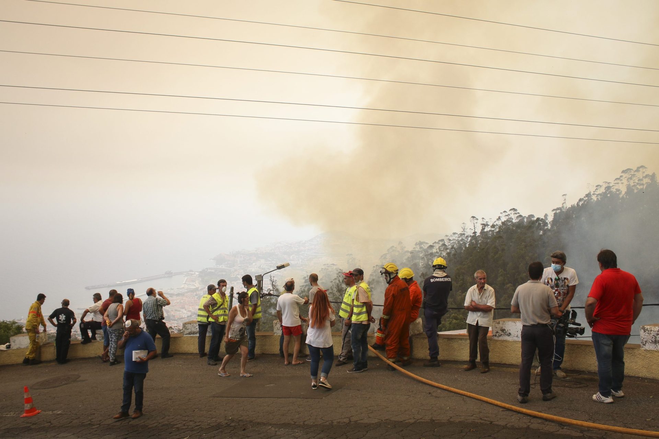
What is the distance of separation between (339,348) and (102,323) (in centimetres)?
552

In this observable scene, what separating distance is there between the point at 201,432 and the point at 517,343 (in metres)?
4.93

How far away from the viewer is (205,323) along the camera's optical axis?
9.82 m

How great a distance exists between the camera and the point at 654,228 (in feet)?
234

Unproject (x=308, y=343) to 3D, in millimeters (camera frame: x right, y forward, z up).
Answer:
(-307, 6691, -1809)

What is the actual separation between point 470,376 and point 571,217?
74426 millimetres

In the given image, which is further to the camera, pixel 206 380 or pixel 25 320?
pixel 25 320

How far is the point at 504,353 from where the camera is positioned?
24.5 ft

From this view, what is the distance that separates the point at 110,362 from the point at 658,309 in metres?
69.4

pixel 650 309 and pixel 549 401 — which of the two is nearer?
pixel 549 401

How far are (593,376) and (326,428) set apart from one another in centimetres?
392

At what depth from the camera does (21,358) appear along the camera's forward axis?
11117 millimetres

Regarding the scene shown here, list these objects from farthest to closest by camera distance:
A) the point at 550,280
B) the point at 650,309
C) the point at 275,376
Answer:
the point at 650,309 > the point at 275,376 > the point at 550,280

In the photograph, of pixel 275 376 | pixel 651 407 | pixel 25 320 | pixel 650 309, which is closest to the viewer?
pixel 651 407

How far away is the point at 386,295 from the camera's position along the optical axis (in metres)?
7.78

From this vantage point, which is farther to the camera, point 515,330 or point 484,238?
point 484,238

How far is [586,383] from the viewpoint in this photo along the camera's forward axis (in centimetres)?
620

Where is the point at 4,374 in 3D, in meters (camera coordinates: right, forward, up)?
(-7.17, 10.16, -3.41)

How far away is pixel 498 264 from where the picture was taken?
58594mm

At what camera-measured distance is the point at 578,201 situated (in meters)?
72.4

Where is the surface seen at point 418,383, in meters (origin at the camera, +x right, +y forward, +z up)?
(1.33, 6.88, -2.46)

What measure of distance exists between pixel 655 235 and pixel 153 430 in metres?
83.9

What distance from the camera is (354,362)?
25.7 feet
